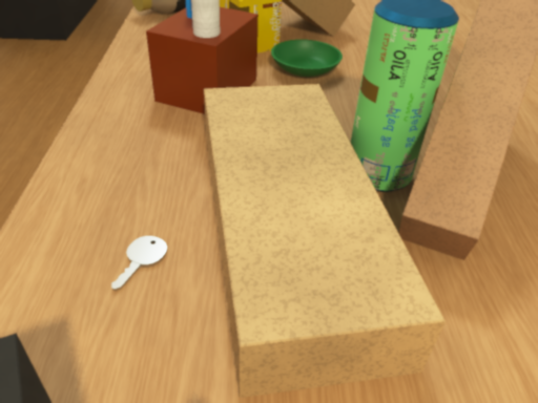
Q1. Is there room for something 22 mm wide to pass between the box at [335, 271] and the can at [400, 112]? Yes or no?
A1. no

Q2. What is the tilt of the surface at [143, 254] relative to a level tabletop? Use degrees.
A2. roughly 0 deg

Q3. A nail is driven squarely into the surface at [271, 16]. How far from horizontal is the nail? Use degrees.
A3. roughly 0 deg

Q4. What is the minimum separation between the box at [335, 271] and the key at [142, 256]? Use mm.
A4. roughly 35 mm

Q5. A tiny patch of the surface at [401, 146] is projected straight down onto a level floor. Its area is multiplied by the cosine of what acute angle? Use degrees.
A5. roughly 90 deg

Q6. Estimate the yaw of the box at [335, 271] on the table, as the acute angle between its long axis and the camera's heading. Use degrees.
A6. roughly 12 deg

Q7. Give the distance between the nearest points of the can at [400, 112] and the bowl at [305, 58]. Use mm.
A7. roughly 132 mm

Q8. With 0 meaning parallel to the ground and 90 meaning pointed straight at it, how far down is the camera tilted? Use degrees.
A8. roughly 40 deg

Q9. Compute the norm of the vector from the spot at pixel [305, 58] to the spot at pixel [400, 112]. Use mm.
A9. roughly 253 mm

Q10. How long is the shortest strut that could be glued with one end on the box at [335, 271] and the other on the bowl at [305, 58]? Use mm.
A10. roughly 89 mm

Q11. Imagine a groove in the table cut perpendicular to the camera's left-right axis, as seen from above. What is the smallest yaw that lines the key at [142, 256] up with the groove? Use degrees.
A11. roughly 21 deg

